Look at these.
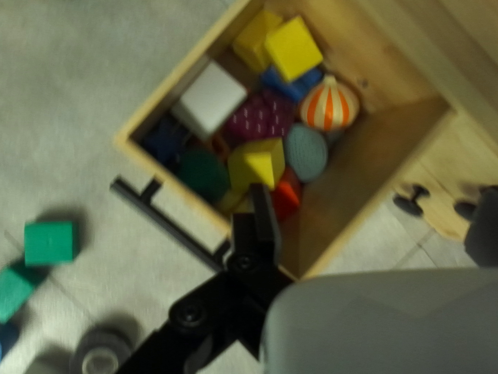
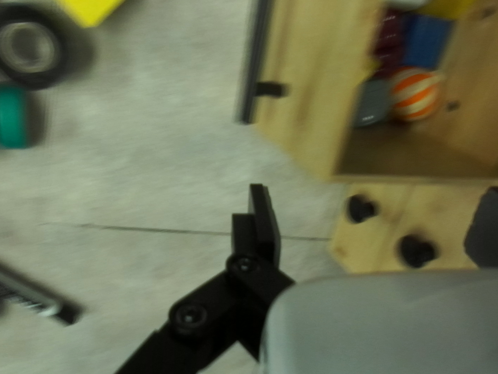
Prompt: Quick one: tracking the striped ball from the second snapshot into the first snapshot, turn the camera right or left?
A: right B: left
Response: B

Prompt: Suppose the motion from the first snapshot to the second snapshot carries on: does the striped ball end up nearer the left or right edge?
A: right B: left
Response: A

